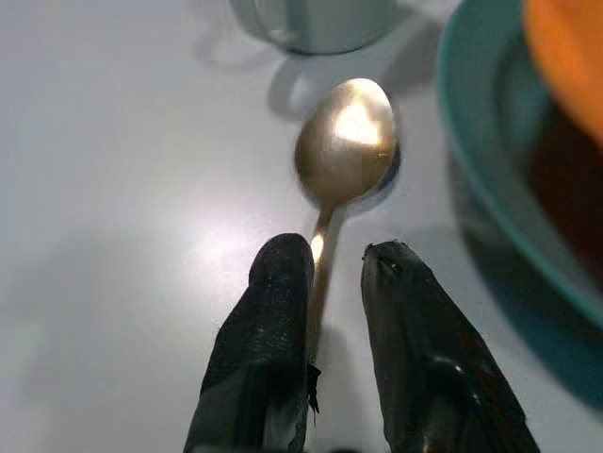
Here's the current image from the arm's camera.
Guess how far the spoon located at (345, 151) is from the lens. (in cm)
The camera is 14.3 cm from the spoon located at (345, 151).
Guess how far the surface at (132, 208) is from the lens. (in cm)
That's 14.8 cm.
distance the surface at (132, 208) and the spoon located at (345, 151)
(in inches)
3.4 in
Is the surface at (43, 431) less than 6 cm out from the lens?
No
